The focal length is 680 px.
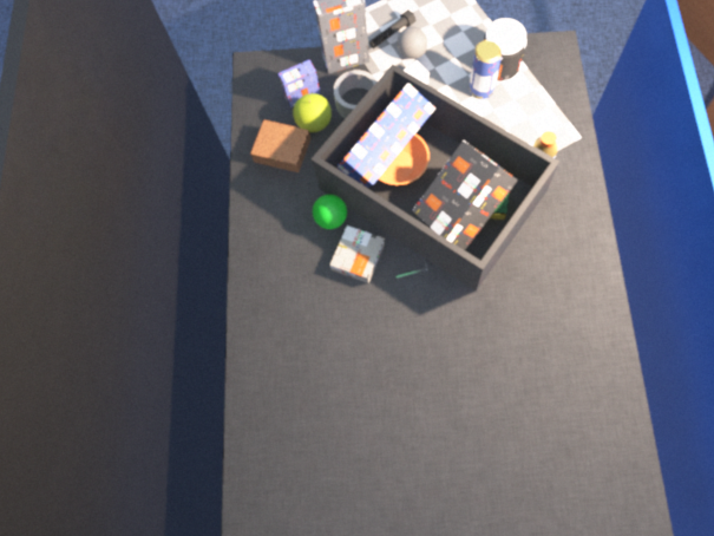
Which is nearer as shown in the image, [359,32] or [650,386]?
[359,32]

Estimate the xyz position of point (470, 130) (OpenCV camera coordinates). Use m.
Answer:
(0.223, -0.271, 1.327)

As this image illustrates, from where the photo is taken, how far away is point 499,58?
4.315 feet

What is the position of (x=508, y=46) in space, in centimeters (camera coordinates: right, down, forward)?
(30.3, -44.5, 135.0)

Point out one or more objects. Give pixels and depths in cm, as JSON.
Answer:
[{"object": "box", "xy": [386, 137], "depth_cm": 128.1}, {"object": "jar", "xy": [509, 46], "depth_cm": 135.0}]

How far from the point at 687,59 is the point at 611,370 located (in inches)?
23.94

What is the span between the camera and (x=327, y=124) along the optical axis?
1.407 metres

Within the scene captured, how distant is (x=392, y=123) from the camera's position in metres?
1.288

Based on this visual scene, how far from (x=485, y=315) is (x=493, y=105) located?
0.463 metres

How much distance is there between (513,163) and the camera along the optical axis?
1.323 m

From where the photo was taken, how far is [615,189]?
1682 millimetres

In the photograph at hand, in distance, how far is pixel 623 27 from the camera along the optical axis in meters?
2.248

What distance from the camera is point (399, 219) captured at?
123.3 centimetres

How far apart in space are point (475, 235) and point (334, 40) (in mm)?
497

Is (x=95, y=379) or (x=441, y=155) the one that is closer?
(x=95, y=379)

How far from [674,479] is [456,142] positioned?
2.824 ft

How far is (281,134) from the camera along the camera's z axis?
1396 millimetres

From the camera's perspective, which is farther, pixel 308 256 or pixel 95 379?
pixel 308 256
